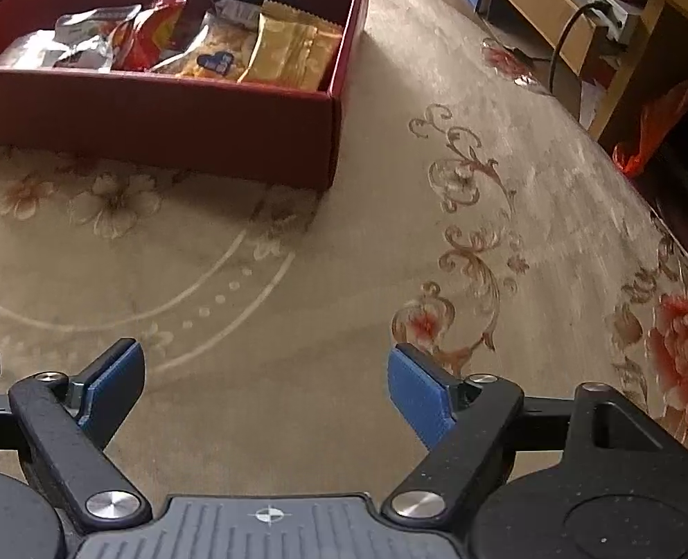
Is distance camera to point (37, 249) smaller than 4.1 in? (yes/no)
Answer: No
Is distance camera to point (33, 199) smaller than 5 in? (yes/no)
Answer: No
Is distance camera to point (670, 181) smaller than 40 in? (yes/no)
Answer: Yes
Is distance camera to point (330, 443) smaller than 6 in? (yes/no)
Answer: No
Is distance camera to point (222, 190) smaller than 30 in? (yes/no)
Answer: Yes
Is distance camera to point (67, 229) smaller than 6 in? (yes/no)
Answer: No
